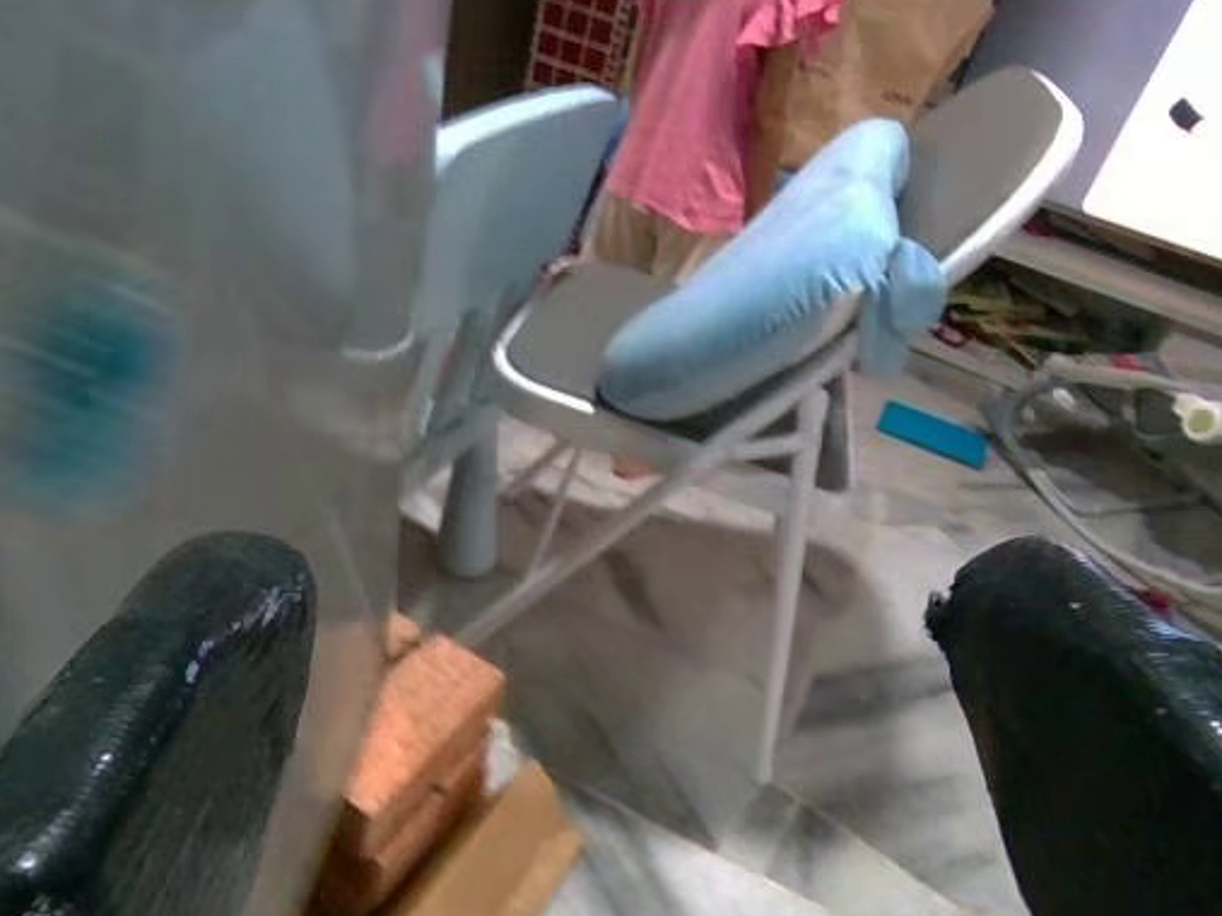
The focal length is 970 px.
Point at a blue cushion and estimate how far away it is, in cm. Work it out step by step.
Location: (741, 321)
Opposite edges: (617, 330), (898, 222)
Size in the image = √((898 - 617)² + (330 - 222)²) = 301 px
True size ≈ 25.9 cm
Depth = focal length × true size / size in the image = 970 × 25.9 / 301 = 83.5 cm
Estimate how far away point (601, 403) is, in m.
0.903
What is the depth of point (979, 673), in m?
0.096
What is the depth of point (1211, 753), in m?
0.065
